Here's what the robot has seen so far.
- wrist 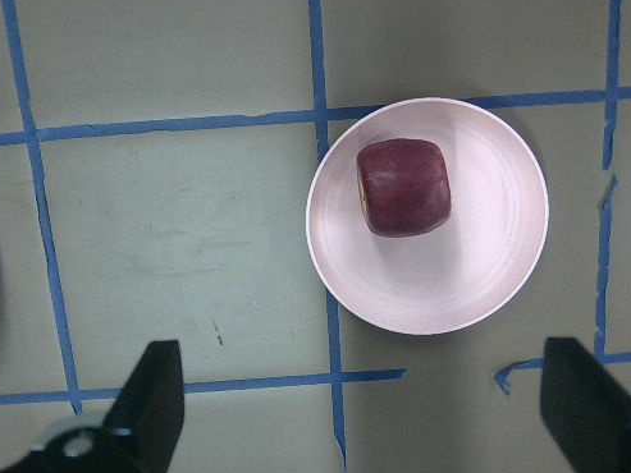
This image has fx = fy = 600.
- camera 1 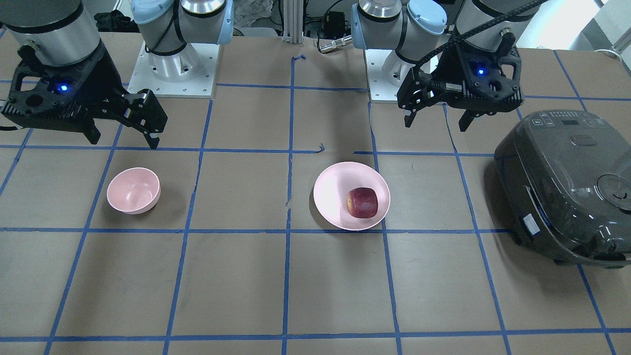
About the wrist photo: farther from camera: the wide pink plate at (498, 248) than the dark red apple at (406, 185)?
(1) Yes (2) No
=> 1
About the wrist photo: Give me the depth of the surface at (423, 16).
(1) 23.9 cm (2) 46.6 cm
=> 2
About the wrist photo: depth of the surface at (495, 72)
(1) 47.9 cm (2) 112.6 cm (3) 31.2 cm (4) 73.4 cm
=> 1
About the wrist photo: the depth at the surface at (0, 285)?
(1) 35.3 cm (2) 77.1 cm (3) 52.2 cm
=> 3
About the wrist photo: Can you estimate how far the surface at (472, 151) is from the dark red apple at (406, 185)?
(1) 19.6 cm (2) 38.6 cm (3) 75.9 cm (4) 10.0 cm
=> 4
